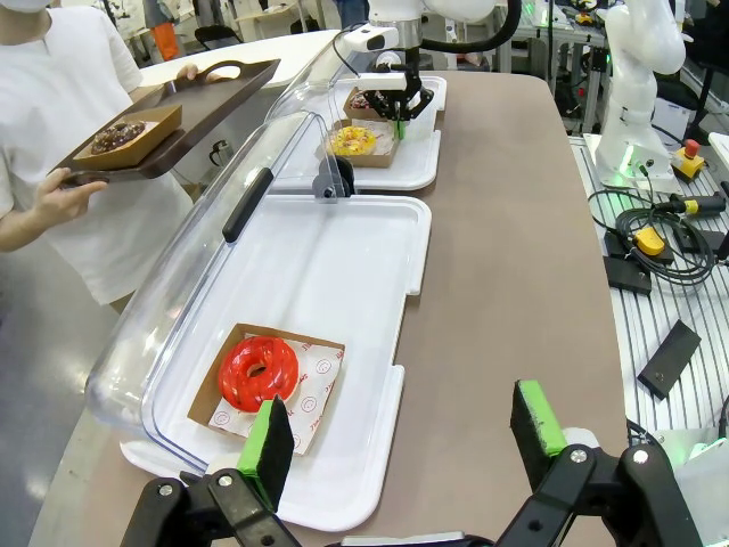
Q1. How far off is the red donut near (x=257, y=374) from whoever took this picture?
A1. approx. 432 mm

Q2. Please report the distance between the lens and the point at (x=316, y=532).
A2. approx. 336 mm

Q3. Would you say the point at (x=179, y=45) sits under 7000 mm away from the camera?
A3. yes

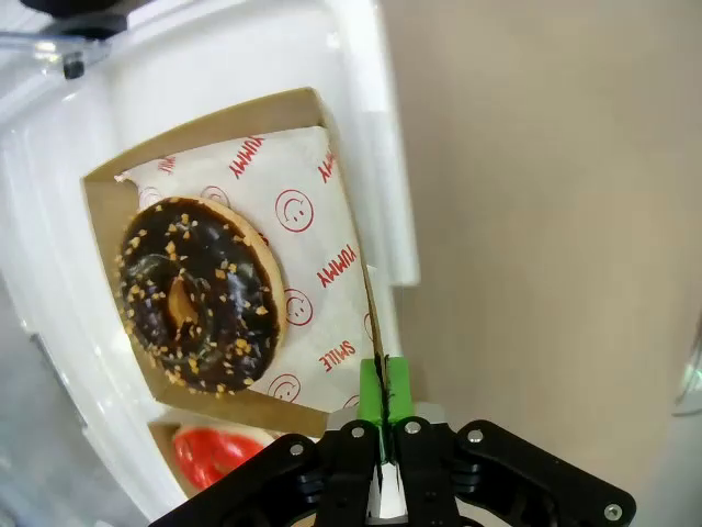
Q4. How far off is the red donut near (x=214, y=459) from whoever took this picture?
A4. approx. 257 mm

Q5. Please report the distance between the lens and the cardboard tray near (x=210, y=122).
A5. approx. 142 mm

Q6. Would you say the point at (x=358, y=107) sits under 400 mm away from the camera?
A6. yes

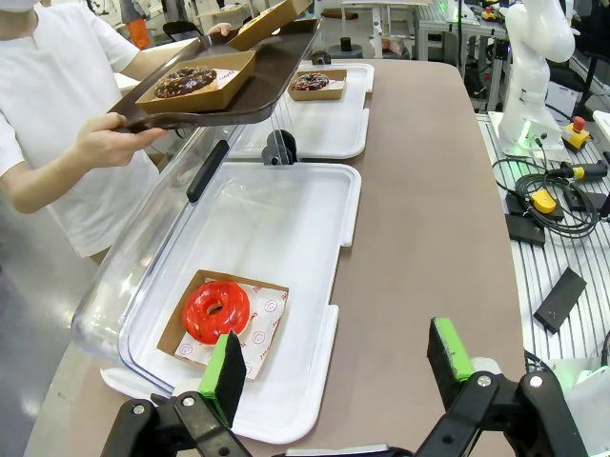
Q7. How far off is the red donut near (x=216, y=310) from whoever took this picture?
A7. approx. 434 mm

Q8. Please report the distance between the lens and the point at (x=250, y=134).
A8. approx. 744 mm

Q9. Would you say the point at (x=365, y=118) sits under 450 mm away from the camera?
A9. no

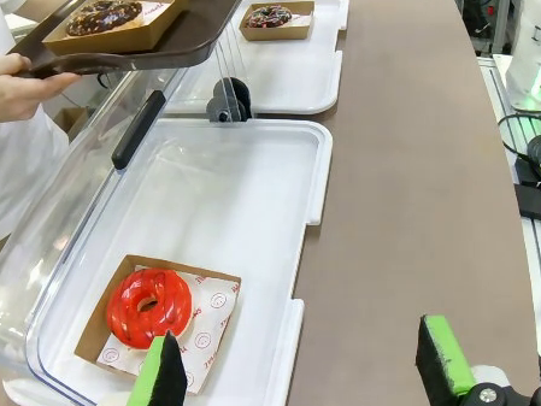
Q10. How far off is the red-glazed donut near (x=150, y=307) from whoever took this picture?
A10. approx. 427 mm

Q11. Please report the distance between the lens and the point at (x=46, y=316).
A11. approx. 268 mm

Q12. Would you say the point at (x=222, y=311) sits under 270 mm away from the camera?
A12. no

